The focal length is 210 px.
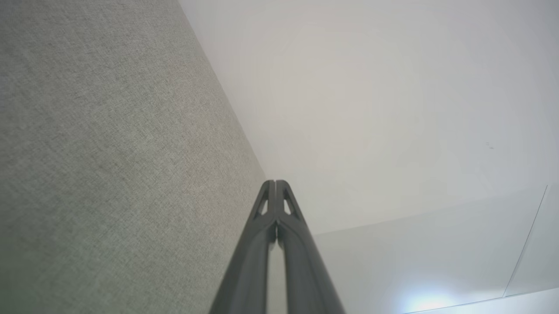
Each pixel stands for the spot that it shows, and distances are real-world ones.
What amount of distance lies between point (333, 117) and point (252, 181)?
328 mm

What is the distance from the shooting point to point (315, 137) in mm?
636

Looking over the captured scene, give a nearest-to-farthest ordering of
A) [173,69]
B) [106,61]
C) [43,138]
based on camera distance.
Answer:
1. [43,138]
2. [106,61]
3. [173,69]

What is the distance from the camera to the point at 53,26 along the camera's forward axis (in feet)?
0.473

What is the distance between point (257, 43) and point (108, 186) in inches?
18.32

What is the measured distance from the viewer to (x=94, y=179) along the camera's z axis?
0.145 m

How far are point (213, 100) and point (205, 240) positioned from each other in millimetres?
220

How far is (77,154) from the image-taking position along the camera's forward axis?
13.9 centimetres

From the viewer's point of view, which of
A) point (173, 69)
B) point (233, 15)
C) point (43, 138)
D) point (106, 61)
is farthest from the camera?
point (233, 15)

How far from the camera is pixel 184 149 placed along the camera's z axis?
237 mm

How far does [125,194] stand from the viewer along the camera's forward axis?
16.2cm

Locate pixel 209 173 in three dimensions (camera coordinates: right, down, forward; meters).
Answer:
(-0.087, 0.032, 0.266)

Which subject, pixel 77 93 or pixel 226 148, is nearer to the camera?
pixel 77 93

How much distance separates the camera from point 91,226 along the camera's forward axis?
135 mm

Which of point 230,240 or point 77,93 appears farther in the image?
point 230,240

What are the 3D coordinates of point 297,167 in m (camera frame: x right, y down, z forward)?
(0.057, 0.065, 0.705)

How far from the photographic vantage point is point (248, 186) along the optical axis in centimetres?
36.6

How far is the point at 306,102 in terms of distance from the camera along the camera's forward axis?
589 mm

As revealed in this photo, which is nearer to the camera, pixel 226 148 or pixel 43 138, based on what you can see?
pixel 43 138

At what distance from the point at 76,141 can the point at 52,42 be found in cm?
7.4

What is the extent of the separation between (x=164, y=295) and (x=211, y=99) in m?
0.263

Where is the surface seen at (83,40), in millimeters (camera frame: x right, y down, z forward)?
(-158, -86, 164)

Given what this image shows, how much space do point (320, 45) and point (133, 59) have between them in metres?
0.415
